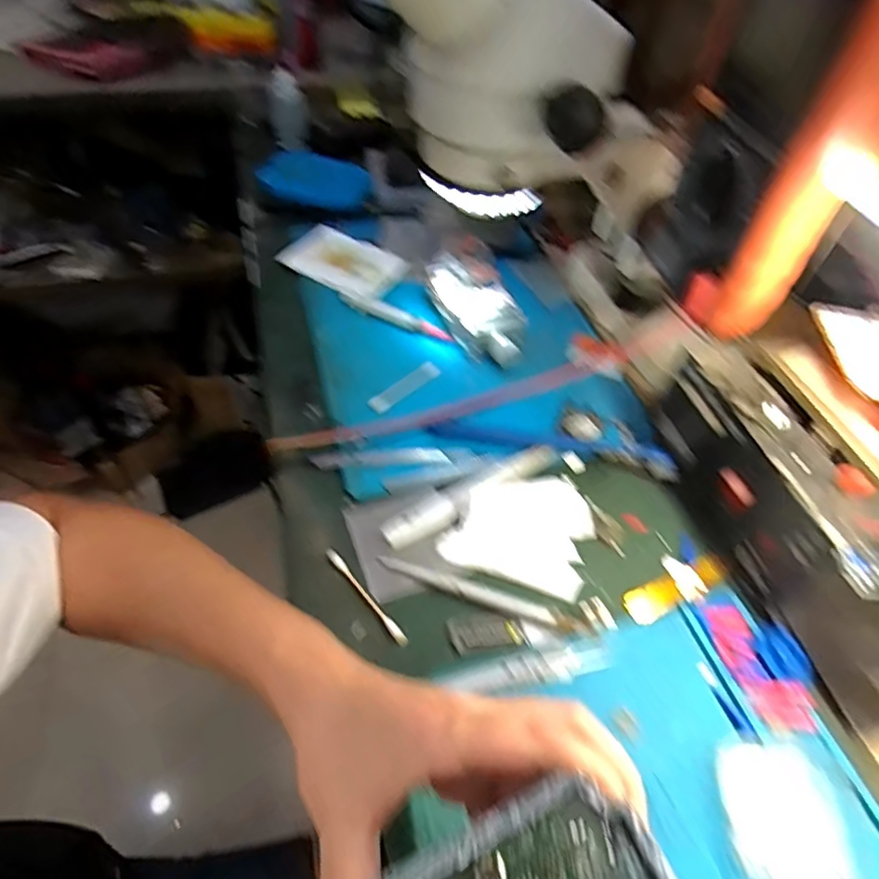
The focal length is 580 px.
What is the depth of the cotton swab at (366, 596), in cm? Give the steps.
Opposite edges: (327, 550), (406, 645)
Physical size parallel to the image plane ≈ 7.7 cm
Apparent size = √((406 − 327)² + (645 − 550)²) = 124 px
Depth = focal length × physical size / apparent size = 580 × 7.7 / 124 = 36.0 cm
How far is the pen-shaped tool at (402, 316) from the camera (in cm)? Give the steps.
Opposite edges: (338, 293), (452, 341)
Physical size parallel to the image plane ≈ 11.2 cm
Apparent size = √((452 − 338)² + (341 − 293)²) = 124 px
Depth = focal length × physical size / apparent size = 580 × 11.2 / 124 = 52.4 cm
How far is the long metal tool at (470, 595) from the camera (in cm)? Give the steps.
Opposite edges: (379, 559), (585, 630)
Physical size parallel to the image plane ≈ 13.5 cm
Apparent size = √((585 − 379)² + (630 − 559)²) = 218 px
Depth = focal length × physical size / apparent size = 580 × 13.5 / 218 = 35.9 cm
